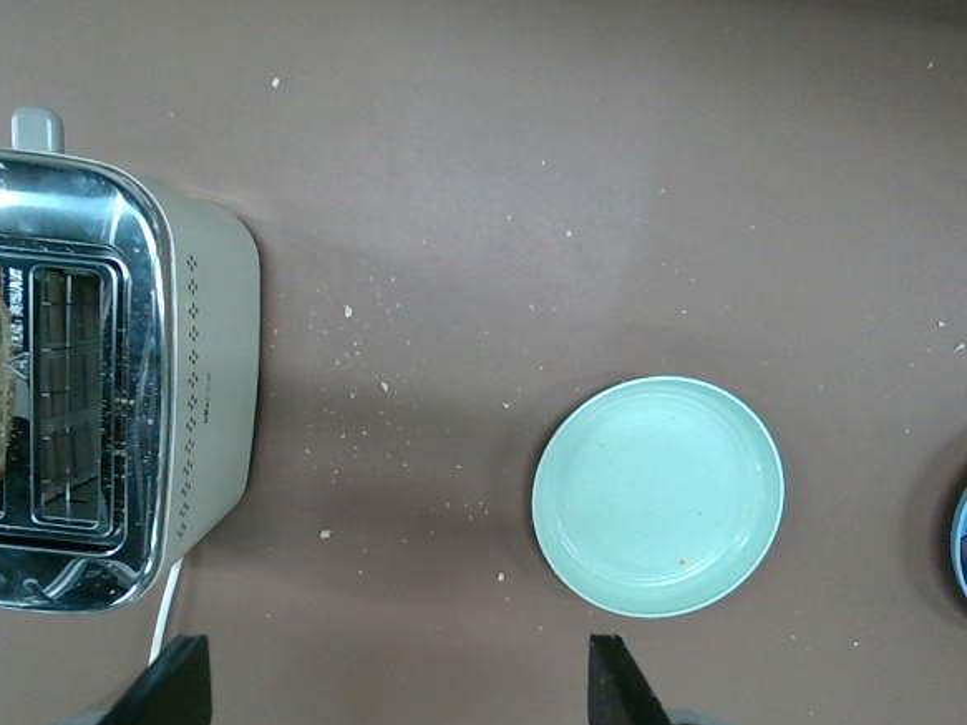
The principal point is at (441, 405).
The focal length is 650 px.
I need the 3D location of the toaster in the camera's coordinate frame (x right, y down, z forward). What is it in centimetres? (-16.1, -6.6, 32.5)
